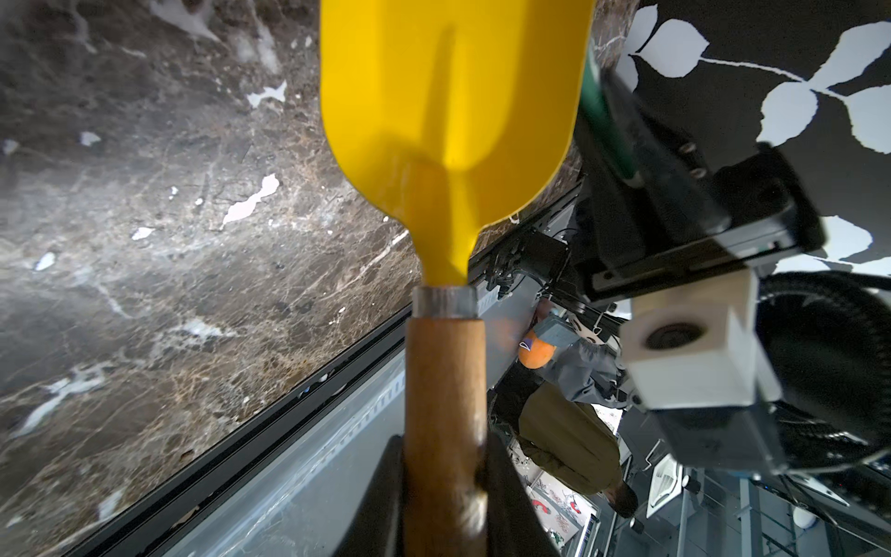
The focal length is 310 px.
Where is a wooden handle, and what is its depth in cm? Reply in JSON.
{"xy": [443, 513], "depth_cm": 7.0}
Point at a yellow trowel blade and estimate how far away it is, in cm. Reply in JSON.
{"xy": [453, 82], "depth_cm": 8.8}
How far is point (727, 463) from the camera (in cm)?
10.2
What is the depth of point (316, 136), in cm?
16.2
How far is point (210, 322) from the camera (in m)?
0.158
